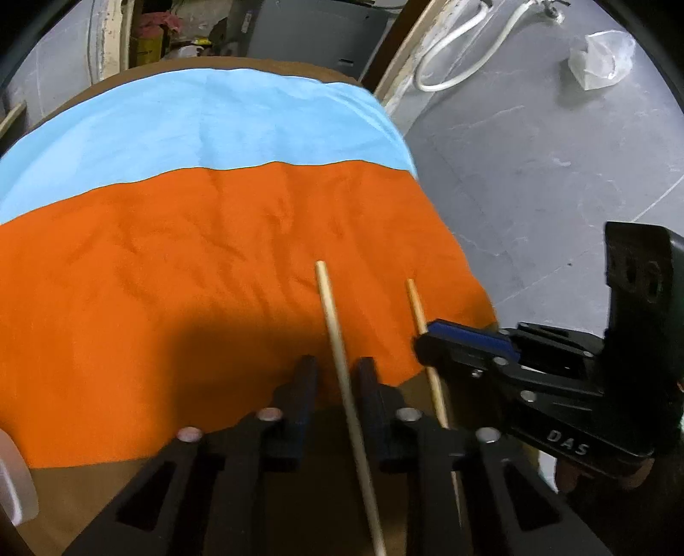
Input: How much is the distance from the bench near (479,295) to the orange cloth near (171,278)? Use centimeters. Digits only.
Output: 21.0
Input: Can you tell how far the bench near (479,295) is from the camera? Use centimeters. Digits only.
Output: 19.0
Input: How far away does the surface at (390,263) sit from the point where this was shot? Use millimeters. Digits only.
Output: 163
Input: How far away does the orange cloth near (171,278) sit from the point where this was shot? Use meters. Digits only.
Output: 0.107
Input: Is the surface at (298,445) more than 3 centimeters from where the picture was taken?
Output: Yes
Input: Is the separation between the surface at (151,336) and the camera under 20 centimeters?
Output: Yes
